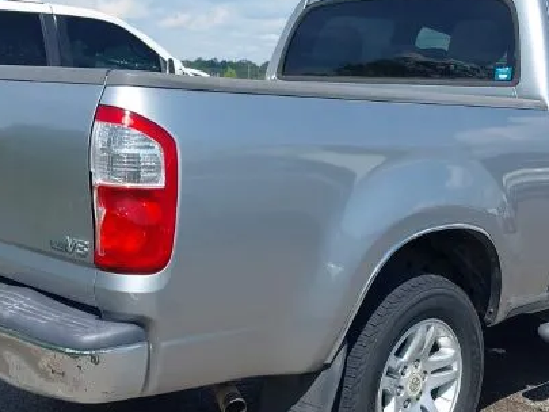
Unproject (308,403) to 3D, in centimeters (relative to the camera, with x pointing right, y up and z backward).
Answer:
(12, -69, -340)

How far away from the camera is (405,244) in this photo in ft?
11.6

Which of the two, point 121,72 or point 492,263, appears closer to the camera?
point 121,72

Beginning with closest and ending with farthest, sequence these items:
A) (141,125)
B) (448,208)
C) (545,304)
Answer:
(141,125), (448,208), (545,304)

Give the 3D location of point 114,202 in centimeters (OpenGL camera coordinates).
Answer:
(-46, 1, -284)

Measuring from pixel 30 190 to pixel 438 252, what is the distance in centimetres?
165

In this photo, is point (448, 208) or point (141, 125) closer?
point (141, 125)

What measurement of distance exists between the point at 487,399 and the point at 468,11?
6.36ft

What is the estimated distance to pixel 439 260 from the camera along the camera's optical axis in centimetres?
392

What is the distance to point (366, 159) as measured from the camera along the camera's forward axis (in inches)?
131

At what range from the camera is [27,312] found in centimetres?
303

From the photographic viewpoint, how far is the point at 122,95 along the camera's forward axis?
281 cm

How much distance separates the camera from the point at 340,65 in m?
5.14

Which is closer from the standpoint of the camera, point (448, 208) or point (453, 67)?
point (448, 208)

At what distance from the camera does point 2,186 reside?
3.26 meters

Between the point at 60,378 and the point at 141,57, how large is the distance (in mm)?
6278

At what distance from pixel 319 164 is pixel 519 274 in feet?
4.34

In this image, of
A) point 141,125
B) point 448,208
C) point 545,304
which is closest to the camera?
point 141,125

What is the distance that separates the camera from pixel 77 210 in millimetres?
2943

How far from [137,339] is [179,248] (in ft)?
0.96

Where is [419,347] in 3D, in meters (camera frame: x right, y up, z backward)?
(0.56, -0.55, -3.73)

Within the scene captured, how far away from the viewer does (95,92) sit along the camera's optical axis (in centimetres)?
288

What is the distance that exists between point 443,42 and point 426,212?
1.50 metres
